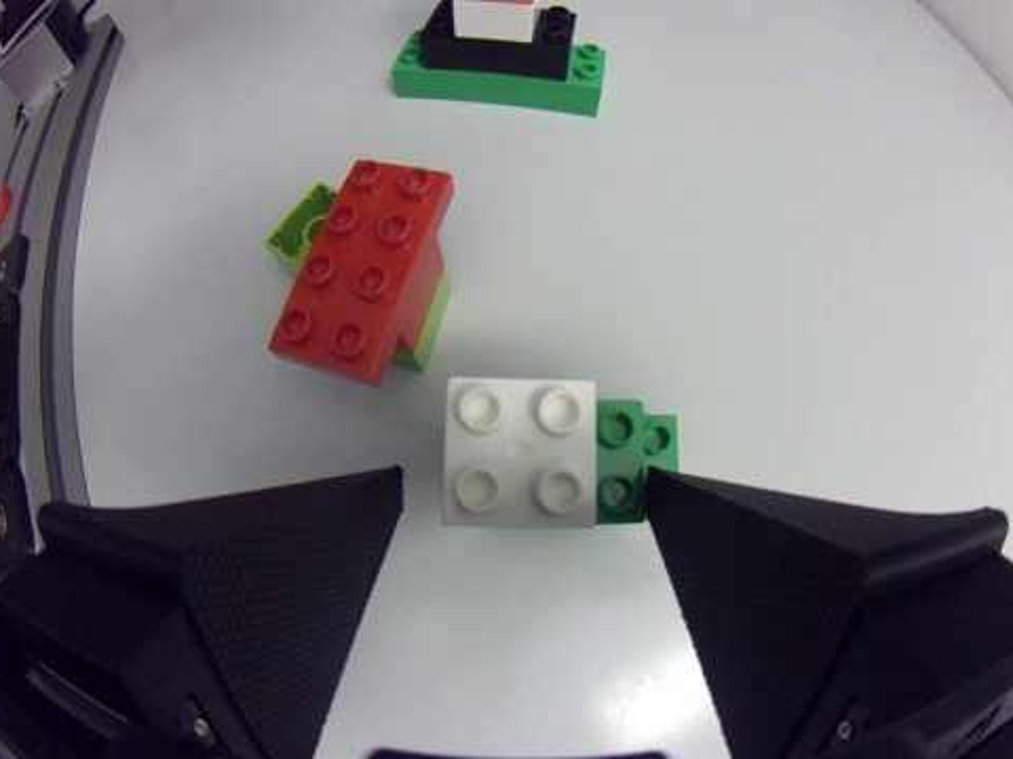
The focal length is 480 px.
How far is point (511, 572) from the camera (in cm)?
14.2
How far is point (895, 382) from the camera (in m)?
0.167
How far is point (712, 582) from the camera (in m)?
0.076
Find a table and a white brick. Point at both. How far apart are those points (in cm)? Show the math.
Table: at (887, 254), depth ~ 18.8 cm
White brick: at (524, 448), depth ~ 9.9 cm
Gap across the image ~ 19.3 cm
Depth gap = 18.8 - 9.9 = 8.9 cm
Distance = sqrt(gap across the image**2 + depth gap**2) = sqrt(19.3**2 + 8.9**2) = 21.3 cm
